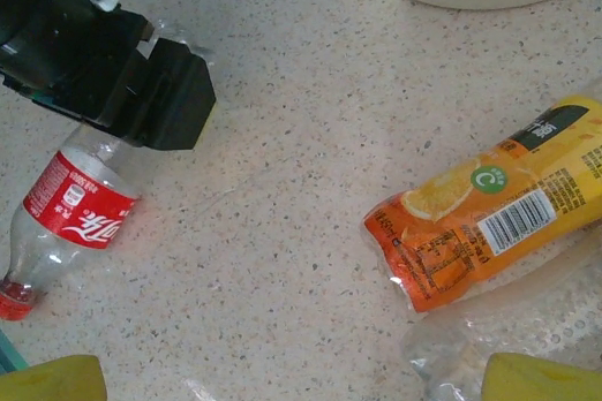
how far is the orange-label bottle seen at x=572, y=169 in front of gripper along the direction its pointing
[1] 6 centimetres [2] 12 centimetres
2
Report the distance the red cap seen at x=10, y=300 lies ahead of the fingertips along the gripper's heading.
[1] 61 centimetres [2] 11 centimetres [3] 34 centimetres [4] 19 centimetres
4
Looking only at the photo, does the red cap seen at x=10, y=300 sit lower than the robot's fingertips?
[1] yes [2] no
2
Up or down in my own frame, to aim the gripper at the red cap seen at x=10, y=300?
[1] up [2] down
2
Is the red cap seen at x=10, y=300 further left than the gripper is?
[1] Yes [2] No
1
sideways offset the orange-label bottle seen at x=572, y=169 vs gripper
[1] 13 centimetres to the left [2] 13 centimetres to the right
2
